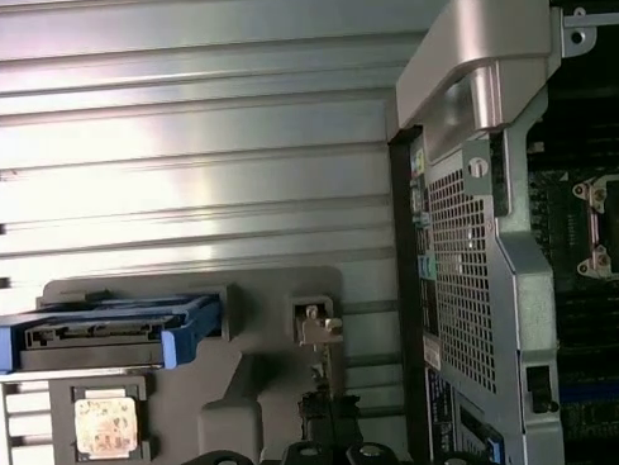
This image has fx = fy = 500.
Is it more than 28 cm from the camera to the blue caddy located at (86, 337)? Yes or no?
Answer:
no
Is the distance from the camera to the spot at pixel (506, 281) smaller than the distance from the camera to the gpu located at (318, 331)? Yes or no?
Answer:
yes
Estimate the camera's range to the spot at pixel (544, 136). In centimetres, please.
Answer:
about 35.5 cm
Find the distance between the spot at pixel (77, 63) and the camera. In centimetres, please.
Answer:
about 37.1 cm
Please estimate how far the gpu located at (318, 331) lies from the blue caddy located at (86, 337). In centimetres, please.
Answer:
about 10.6 cm
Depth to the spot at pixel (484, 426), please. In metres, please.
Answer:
about 0.243 m
